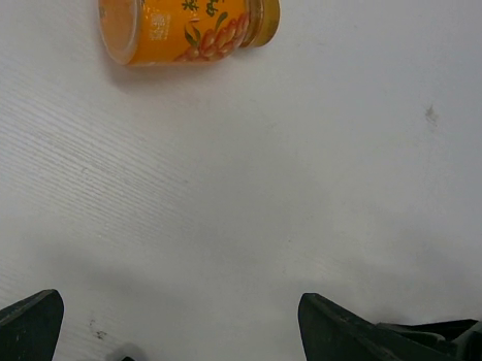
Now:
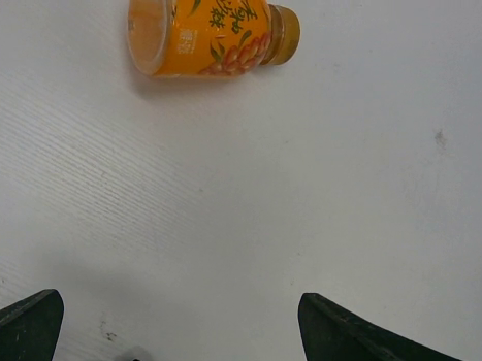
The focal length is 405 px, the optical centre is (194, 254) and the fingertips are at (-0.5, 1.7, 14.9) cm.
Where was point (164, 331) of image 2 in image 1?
[155, 327]
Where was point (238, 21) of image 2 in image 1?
[213, 2]
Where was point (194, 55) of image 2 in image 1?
[168, 41]
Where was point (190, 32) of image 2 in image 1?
[162, 16]
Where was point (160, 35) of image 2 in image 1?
[131, 22]
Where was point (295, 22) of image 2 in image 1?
[274, 1]
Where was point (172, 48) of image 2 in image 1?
[145, 35]
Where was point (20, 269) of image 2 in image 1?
[2, 272]
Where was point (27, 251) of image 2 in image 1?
[9, 253]
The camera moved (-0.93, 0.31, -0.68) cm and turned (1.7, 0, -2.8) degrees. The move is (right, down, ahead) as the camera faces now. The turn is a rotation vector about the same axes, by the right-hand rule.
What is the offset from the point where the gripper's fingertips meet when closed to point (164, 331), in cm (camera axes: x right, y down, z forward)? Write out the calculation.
Match in image 1: (155, 327)
Lens distortion: small
Corrected for the turn = (155, 327) rotated by (-1.7, 0, 2.8) degrees = (151, 337)
Parallax in x = 151 - 164 = -13 px
Pixels from centre = 151 - 194 = -43 px
Depth = (focal length · move right - pixels from centre · move ahead) / parallax = (405 · (-0.93) - (-43) · (-0.68)) / (-13) = (-376.65 - 29.24) / (-13) = -405.89 / (-13) = 31.2 cm
Right of the camera = (x - centre x) · depth / focal length = (164 - 194) · 31.2 / 405 = -2.3 cm
Down from the camera = (y - centre y) · depth / focal length = (331 - 254) · 31.2 / 405 = 5.9 cm
From the fingertips = (right, down, depth) - fingertips = (-2.3, 5.9, 31.2) - (-0.5, 1.7, 14.9) = (-1.8, 4.2, 16.3) cm
Between the fingers? no
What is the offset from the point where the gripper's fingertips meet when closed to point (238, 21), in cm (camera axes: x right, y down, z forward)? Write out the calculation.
Match in image 1: (213, 2)
Lens distortion: small
Corrected for the turn = (213, 2) rotated by (-1.7, 0, 2.8) degrees = (224, 20)
Parallax in x = 224 - 238 = -14 px
Pixels from centre = 224 - 194 = 30 px
Depth = (focal length · move right - pixels from centre · move ahead) / parallax = (405 · (-0.93) - 30 · (-0.68)) / (-14) = (-376.65 - (-20.4)) / (-14) = -356.25 / (-14) = 25.4 cm
Right of the camera ≈ 2.8 cm
Down from the camera ≈ -14.8 cm
From the fingertips = (right, down, depth) - fingertips = (2.8, -14.8, 25.4) - (-0.5, 1.7, 14.9) = (3.3, -16.5, 10.5) cm
Between the fingers? no
